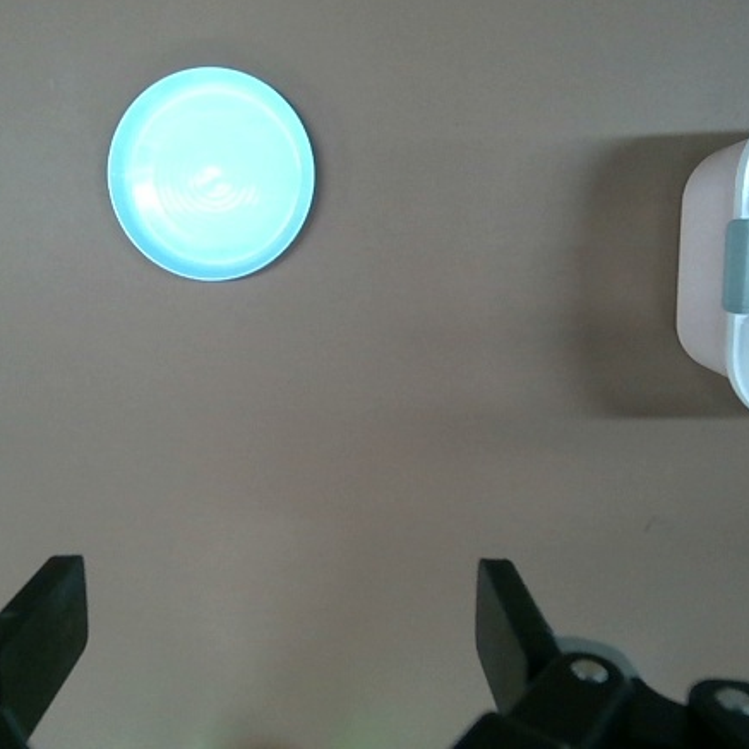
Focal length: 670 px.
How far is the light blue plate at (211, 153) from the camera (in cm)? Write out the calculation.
True size ~ 18.5 cm
Edges: (211, 67), (211, 280)
Size in the image = 280 - 67 = 213 px
Depth = focal length * true size / size in the image = 670 * 18.5 / 213 = 58.2 cm
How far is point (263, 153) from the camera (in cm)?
59.2
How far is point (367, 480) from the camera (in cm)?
64.0
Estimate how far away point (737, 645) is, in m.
0.649
